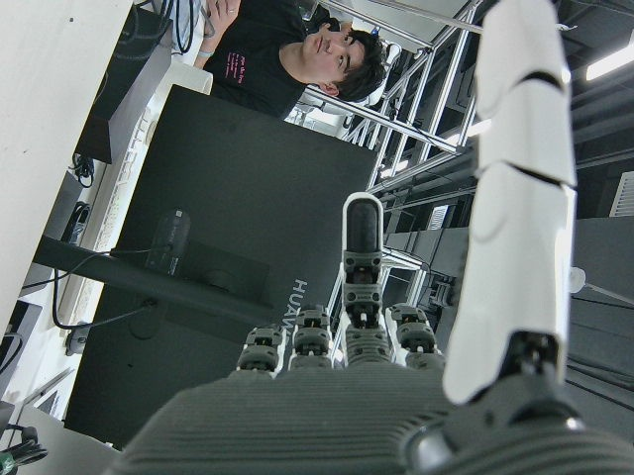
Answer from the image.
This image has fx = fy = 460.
Would you say the surface at <530, 237> or the surface at <15, 426> is farther from the camera? Answer in a sentence.
Between the surface at <530, 237> and the surface at <15, 426>, the object deeper in the scene is the surface at <15, 426>.
Report the depth value at the surface at <95, 412>. [cm] Answer in a sentence.
From the viewpoint of this photo, the surface at <95, 412> is 66.9 cm away.
Is it more than 100 cm from the camera to the surface at <128, 119>?
No
From the camera, how far is the surface at <344, 397>? [cm] Tell me briefly.
The surface at <344, 397> sits 10.2 cm from the camera.
How far does the surface at <85, 89> lie from the point of view of this shot? [cm] Answer in a sentence.
The surface at <85, 89> lies at roughly 44.1 cm from the camera.
Given 30 cm, is the surface at <350, 184> nearer the camera than that?
No
From the surface at <344, 397>, how far is the surface at <15, 426>? [cm] Reply in plain English.
Straight-line distance, the surface at <344, 397> to the surface at <15, 426>: 82.1 cm.
